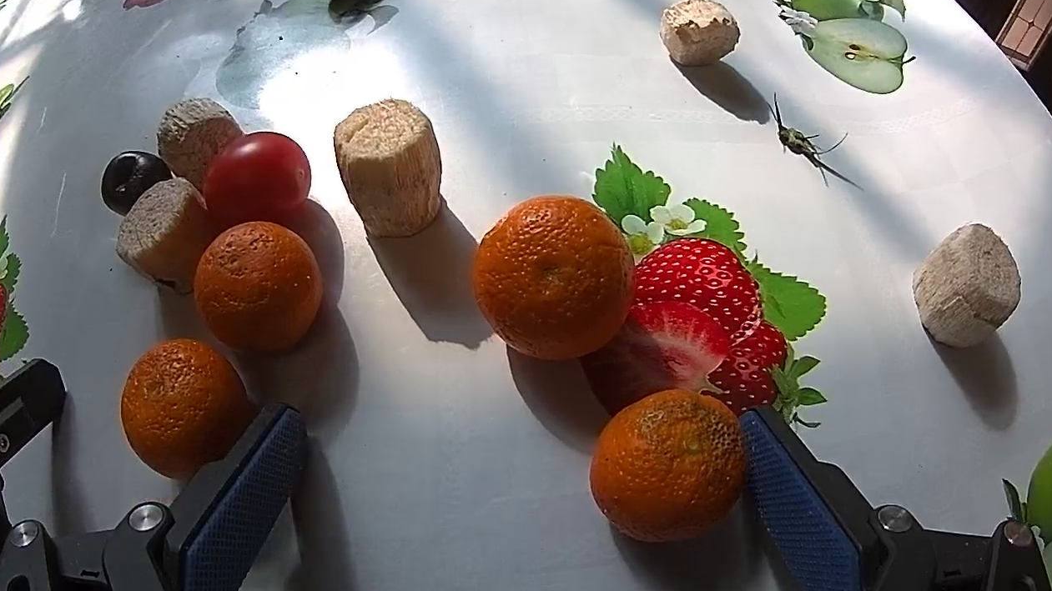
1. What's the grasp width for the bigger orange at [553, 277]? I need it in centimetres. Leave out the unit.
3.4
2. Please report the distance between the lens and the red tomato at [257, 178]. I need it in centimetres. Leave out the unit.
12.3
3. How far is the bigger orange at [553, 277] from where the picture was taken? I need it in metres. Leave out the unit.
0.103
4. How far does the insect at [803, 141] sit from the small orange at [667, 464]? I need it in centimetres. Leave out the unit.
13.7
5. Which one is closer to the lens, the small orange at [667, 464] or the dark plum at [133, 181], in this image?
small orange
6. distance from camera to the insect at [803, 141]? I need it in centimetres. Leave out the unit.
16.3
